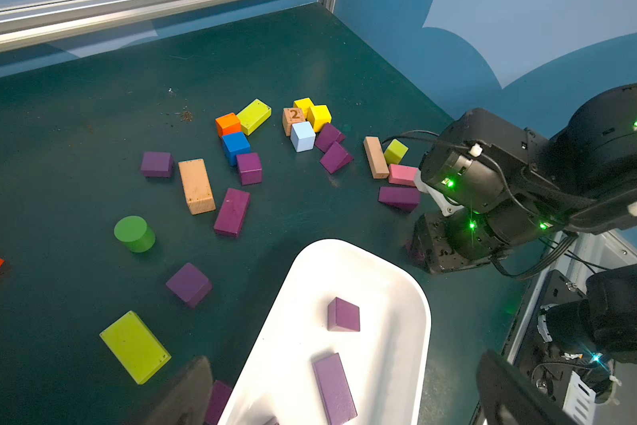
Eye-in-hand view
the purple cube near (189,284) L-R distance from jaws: 15.7 cm to the left.
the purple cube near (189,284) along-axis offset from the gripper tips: 14.9 cm.
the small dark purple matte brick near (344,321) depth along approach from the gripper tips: 15.3 cm.
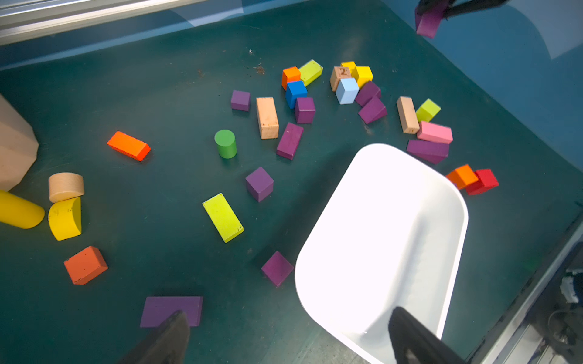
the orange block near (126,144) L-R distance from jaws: 23.6 cm to the left.
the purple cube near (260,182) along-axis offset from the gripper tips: 19.9 cm.
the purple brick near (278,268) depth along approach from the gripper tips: 12.1 cm.
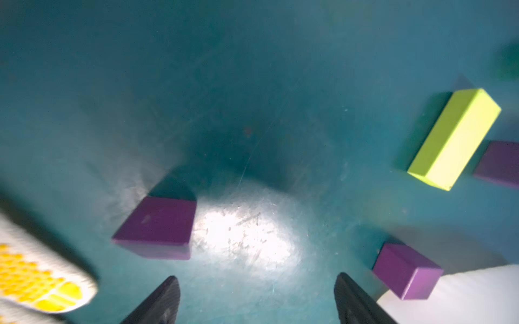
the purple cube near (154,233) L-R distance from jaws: 4.8 cm to the left.
